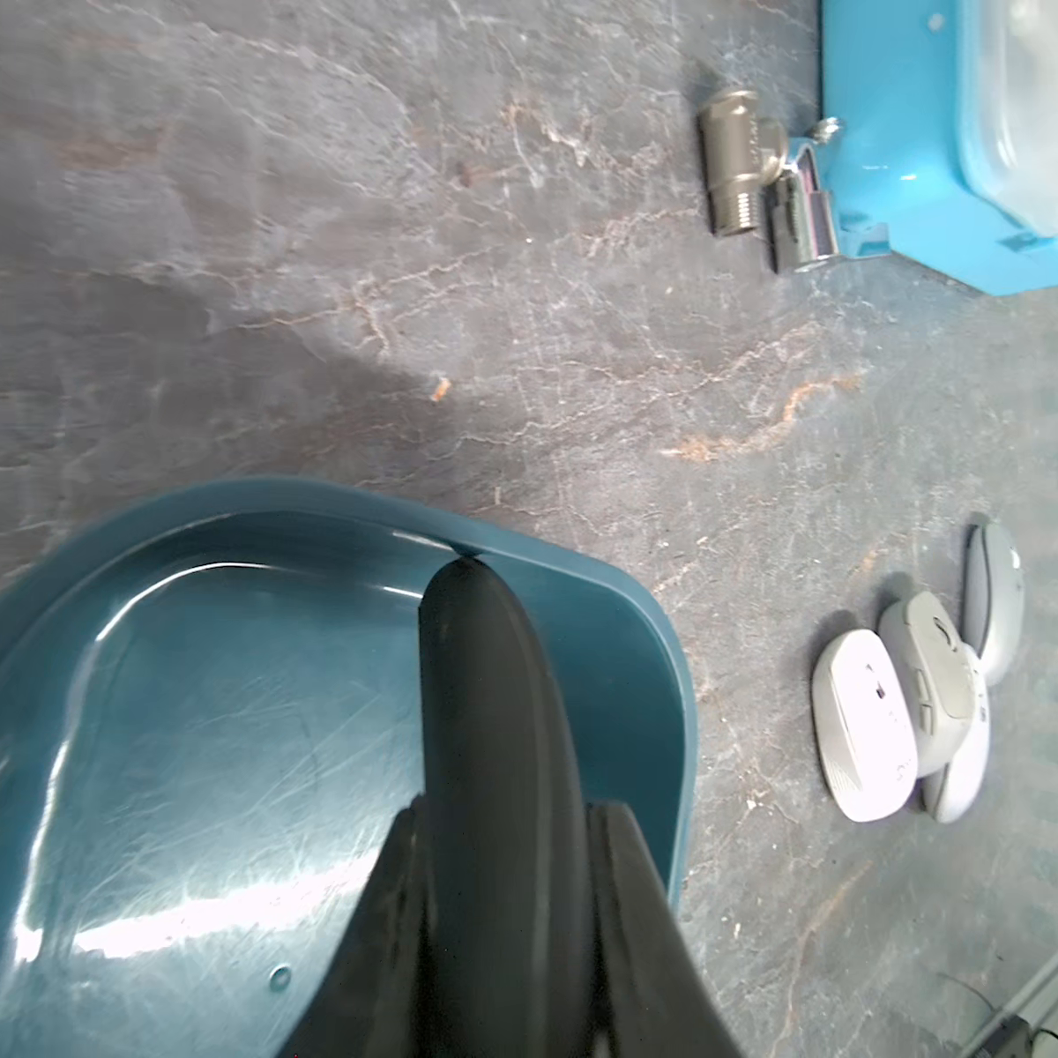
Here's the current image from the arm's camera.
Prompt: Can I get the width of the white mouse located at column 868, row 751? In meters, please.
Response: Close to 0.050 meters.

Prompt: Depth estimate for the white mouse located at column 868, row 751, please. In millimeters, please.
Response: Close to 303 millimeters.

